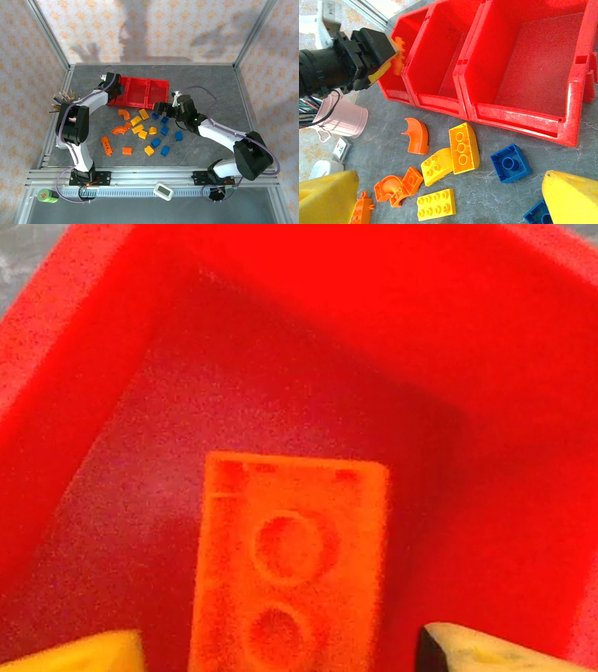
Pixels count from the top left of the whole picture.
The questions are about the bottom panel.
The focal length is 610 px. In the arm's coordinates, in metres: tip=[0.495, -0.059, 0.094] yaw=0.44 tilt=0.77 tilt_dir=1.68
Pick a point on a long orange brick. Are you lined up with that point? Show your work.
Long orange brick: pixel (283, 633)
Where the gripper would land if it went straight down: (263, 654)
Gap right in the image ≈ 0.004 m
Gap up in the image ≈ 0.003 m
Image right, in the arm's axes = (cos(yaw), sin(yaw)) = (cos(0.44), sin(0.44)) = (0.905, 0.426)
Image up, in the arm's axes = (-sin(yaw), cos(yaw)) = (-0.426, 0.905)
Move = gap right × image right + gap up × image up = 0.004 × (0.905, 0.426) + 0.003 × (-0.426, 0.905) = (0.002, 0.004) m
Target = tip + move = (0.495, -0.059) + (0.002, 0.004) = (0.497, -0.055) m
Length of the move = √(0.002² + 0.004²) = 0.004 m
Lined up (within 0.02 m)? 0.004 < 0.02, so yes
